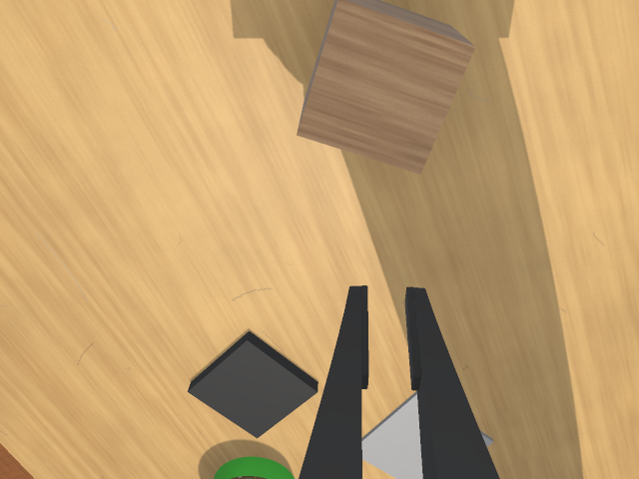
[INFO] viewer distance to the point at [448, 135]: 0.263 m
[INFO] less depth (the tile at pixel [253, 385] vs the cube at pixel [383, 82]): the cube
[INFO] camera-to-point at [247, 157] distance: 0.271 m
